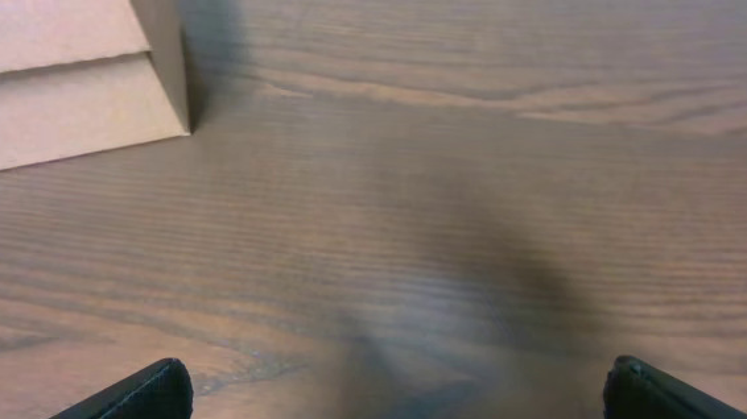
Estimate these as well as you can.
Prompt: Which way and how far, horizontally and vertically, to line the fingers up with the box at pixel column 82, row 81? No need to be exact.
Response: Left by 16 cm / up by 5 cm

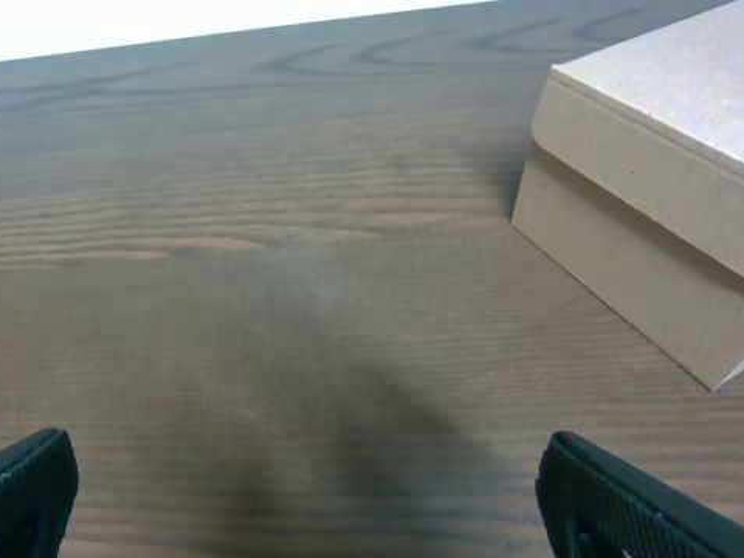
Prompt: Which way and how far, horizontally and vertically, to line the fingers up with the box at pixel column 656, row 200? No need to be exact.
Response: Right by 15 cm / up by 1 cm

